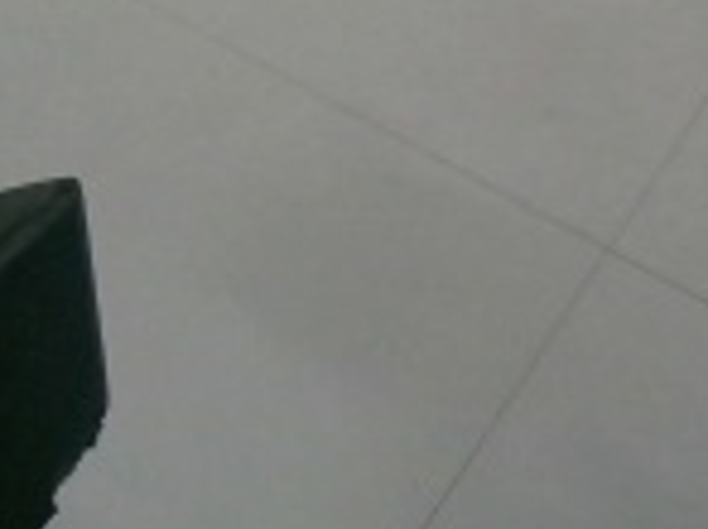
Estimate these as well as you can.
Distance from the spot at pixel x=406, y=170 to the point located at x=614, y=329, in cm? A rough figure will do.
5 centimeters
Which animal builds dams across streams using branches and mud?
Beavers build dams out of branches and mud.
So how far is the spot at pixel x=594, y=502 from the spot at pixel x=166, y=50, in cm? A rough figure will do.
13 centimeters
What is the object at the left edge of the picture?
a dark gripper finger, probably
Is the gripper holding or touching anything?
No, nothing can be seen in its grip or against it.
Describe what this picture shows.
A plain grey surface is crossed by two thin dark lines that meet toward the right, with a dark, jagged-edged shape jutting in from the left.
Find the distance between the spot at pixel x=166, y=50 and the camera. Measure in cm. A rough figure will do.
23 centimeters
